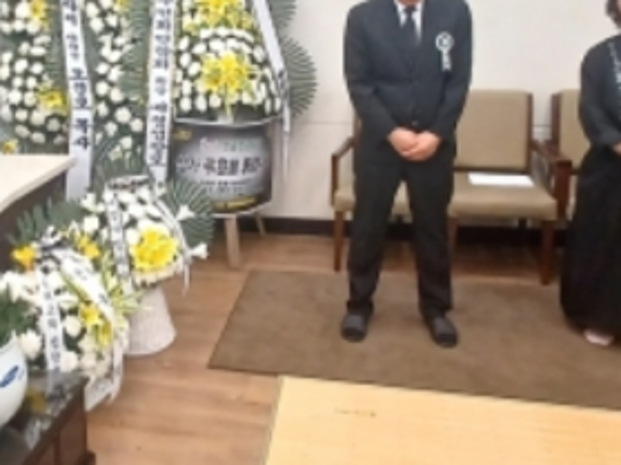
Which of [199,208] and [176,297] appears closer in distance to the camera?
[199,208]

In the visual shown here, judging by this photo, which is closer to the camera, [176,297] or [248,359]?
[248,359]

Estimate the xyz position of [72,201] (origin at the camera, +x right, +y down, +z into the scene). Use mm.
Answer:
(-897, -116, 2425)

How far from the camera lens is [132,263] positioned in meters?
2.51

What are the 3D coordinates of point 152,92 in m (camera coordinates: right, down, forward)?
(-0.80, -0.70, 3.25)

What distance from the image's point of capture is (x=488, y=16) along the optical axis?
3882mm

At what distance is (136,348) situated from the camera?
286 cm

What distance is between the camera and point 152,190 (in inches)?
106

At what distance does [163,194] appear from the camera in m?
2.77

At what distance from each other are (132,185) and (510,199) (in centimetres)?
186

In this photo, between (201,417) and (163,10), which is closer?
(201,417)

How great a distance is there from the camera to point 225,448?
7.80 ft

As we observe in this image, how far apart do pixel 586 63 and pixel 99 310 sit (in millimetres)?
2132

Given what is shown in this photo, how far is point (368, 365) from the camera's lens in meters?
2.90

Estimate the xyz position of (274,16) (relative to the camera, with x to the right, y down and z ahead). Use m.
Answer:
(-0.21, -1.20, 3.68)

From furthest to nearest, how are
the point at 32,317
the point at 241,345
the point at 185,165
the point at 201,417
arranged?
1. the point at 185,165
2. the point at 241,345
3. the point at 201,417
4. the point at 32,317

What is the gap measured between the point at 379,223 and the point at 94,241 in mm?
1188

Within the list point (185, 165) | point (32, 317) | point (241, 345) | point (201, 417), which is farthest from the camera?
point (185, 165)

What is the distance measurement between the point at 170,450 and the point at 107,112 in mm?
1732

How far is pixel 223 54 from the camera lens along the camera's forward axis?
3.33 m

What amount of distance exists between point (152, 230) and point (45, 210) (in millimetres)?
416

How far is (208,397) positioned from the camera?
2633 mm

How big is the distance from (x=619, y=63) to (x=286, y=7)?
5.48 ft
